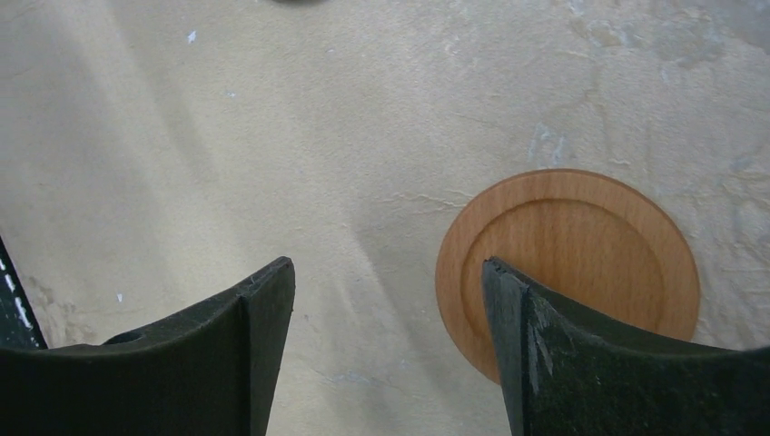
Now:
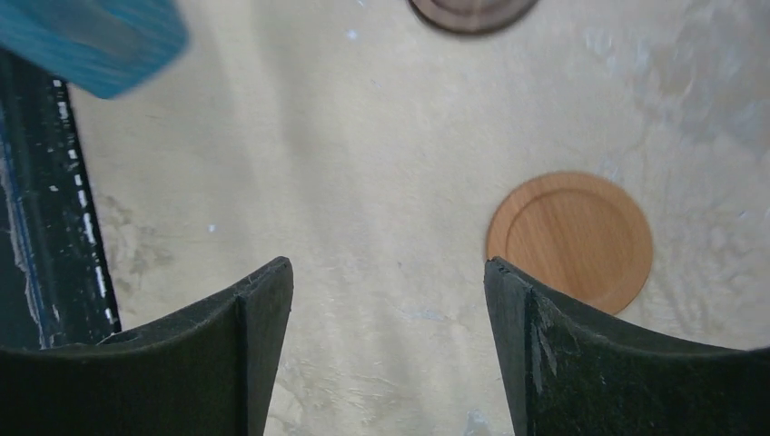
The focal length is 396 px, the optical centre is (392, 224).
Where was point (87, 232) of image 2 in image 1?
[22, 317]
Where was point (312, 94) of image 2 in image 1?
[171, 124]
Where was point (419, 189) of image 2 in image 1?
[307, 218]
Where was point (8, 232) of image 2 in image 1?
out of view
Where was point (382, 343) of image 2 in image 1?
[310, 415]
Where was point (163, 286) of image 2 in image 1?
hidden
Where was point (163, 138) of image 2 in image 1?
[56, 206]
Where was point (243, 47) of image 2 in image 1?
[96, 85]
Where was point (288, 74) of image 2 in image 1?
[143, 106]
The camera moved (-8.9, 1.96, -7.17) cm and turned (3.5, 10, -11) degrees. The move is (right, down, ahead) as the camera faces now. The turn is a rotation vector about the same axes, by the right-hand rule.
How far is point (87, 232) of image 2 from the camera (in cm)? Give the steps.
Same point in image 1: (22, 317)
Lens distortion: small
Corrected for the turn = (22, 317) rotated by (-3.5, -10, 11) degrees = (-158, 269)
Disparity in x = -158 − 87 = -245 px
Pixels from centre = -158 − 392 = -550 px
Depth = (focal length × move right − pixels from centre × move ahead) / disparity = (396 × (-8.9) − (-550) × (-7.17)) / (-245) = (-3524.4 − 3943.5) / (-245) = -7467.9 / (-245) = 30.5 cm
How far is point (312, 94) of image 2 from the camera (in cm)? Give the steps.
Same point in image 1: (171, 124)
Lens distortion: small
Corrected for the turn = (171, 124) rotated by (-3.5, -10, 11) degrees = (100, 88)
Disparity in x = 100 − 312 = -212 px
Pixels from centre = 100 − 392 = -292 px
Depth = (focal length × move right − pixels from centre × move ahead) / disparity = (396 × (-8.9) − (-292) × (-7.17)) / (-212) = (-3524.4 − 2093.64) / (-212) = -5618.04 / (-212) = 26.5 cm
